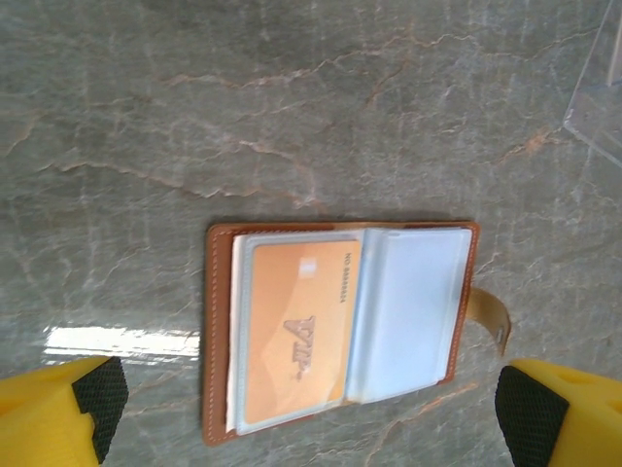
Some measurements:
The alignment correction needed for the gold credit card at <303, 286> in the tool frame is 4 mm left and 24 mm down.
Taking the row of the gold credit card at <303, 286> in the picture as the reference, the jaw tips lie below it.
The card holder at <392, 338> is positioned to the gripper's right.
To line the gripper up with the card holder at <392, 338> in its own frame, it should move 43 mm right and 66 mm down.
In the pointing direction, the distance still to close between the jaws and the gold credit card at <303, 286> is 76 mm.
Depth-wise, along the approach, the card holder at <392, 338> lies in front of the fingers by 91 mm.
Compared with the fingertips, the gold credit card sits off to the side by 4 mm left.
